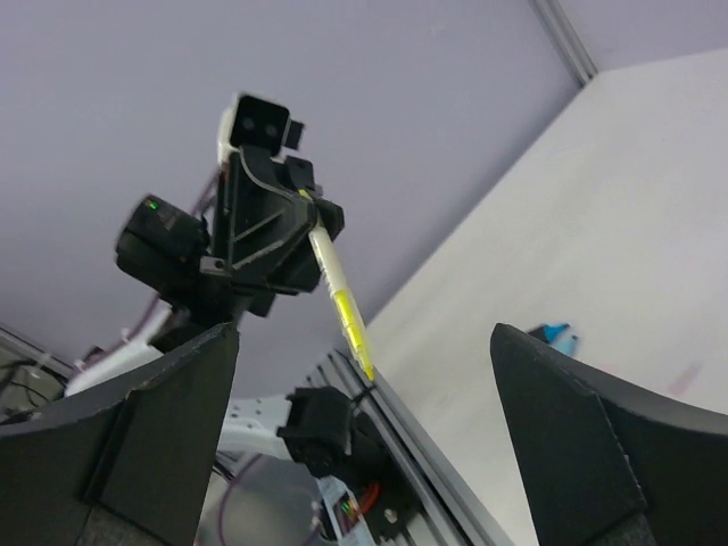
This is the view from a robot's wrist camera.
The lateral move that lines the hand up with the yellow pen at (349, 317) is 0.006 meters to the left.
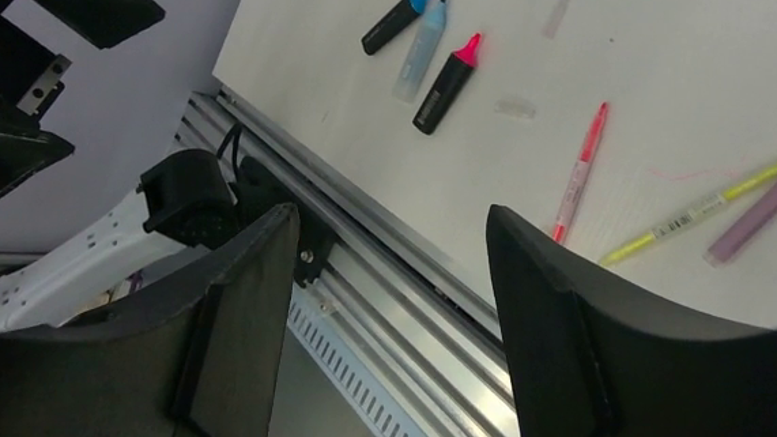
The lateral move that lines the hand up with the red-pink pen at (589, 146) is 0.140 meters to the right.
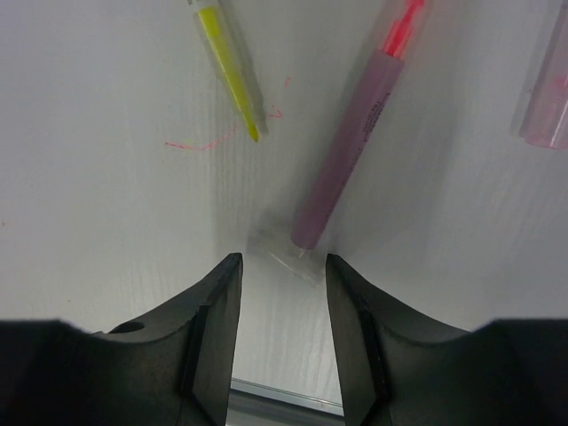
The lateral move that lines the hand up with the yellow pen at (224, 55) is 0.019 meters to the left.
